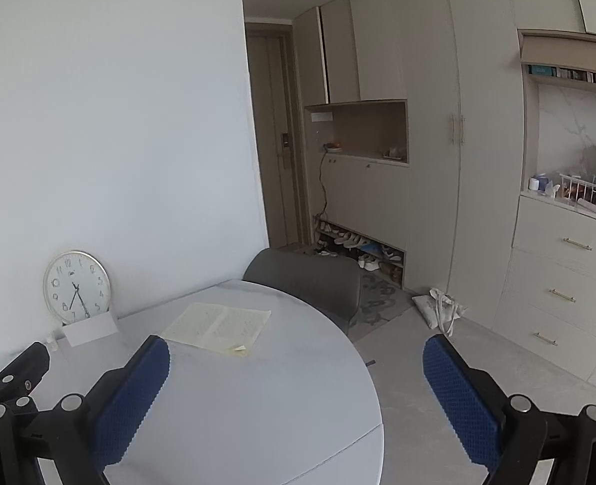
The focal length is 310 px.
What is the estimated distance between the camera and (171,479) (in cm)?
42.4

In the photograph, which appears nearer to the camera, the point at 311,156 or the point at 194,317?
the point at 194,317

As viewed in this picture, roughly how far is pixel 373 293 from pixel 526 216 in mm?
1305

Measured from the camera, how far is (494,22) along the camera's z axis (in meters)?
1.051

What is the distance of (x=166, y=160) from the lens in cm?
92.2

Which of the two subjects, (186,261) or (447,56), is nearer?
(186,261)

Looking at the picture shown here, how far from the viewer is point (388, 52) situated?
1.707 meters

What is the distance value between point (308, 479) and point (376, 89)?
7.149 ft

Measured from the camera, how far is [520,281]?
1424 mm

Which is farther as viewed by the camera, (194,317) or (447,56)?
(447,56)

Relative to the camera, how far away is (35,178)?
67.8cm

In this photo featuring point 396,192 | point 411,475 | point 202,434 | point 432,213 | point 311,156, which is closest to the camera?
point 202,434

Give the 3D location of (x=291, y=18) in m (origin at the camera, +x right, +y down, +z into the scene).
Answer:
(-0.058, -2.087, 2.323)

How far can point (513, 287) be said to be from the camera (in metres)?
1.472

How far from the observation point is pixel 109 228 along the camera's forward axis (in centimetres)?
86.8

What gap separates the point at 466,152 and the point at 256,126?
6.434ft

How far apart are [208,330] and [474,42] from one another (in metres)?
1.850

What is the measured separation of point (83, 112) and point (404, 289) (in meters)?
2.289

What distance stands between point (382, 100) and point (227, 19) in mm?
1365

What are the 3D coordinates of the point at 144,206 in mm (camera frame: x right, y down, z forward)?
(-503, -121, 921)

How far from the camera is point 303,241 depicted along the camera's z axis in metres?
3.329

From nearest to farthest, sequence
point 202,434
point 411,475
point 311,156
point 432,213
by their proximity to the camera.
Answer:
point 202,434 < point 411,475 < point 432,213 < point 311,156

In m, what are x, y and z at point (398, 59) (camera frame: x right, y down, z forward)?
(0.646, -1.182, 1.670)
